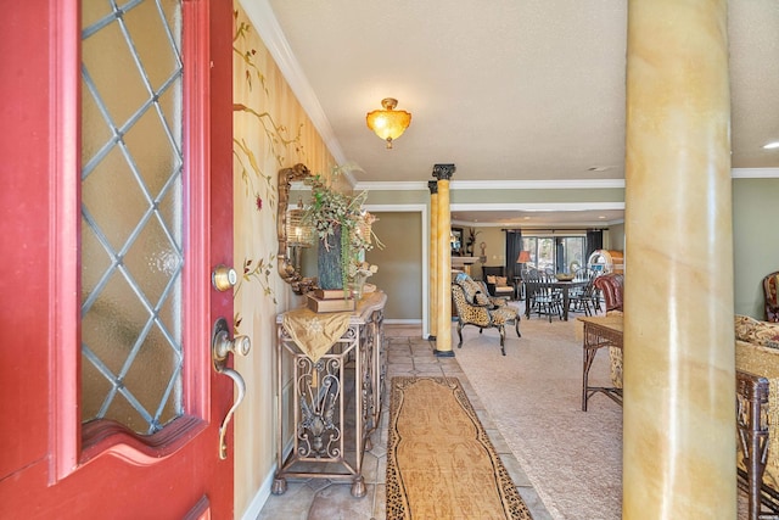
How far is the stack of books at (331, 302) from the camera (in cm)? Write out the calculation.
Edge pixels: (306, 301), (355, 301)
Real size ≈ 27.2 cm
Apparent size = 355 − 306 = 49 px
Focal length ≈ 340 px
Distance from the camera = focal length × real size ÷ apparent size = 340 × 27.2 ÷ 49 = 188.7 cm
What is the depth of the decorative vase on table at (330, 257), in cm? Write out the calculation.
Edge pixels: (336, 226), (339, 289)
Real size ≈ 35.9 cm
Apparent size = √((339 − 336)² + (289 − 226)²) = 63 px
Distance from the camera = focal length × real size ÷ apparent size = 340 × 35.9 ÷ 63 = 193.7 cm
